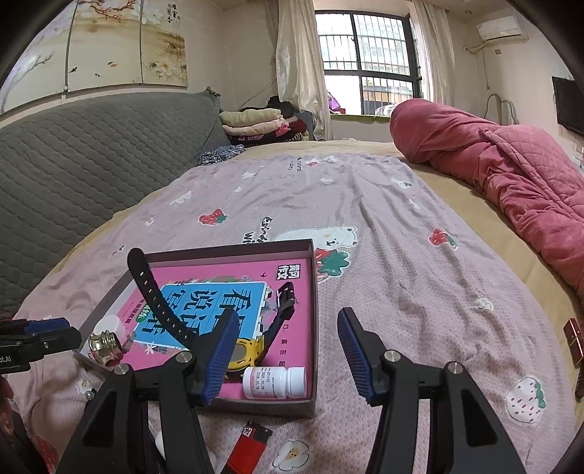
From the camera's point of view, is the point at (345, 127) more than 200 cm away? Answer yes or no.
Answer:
yes
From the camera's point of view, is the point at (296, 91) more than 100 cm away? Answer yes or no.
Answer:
yes
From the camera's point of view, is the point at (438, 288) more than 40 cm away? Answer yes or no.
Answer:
no
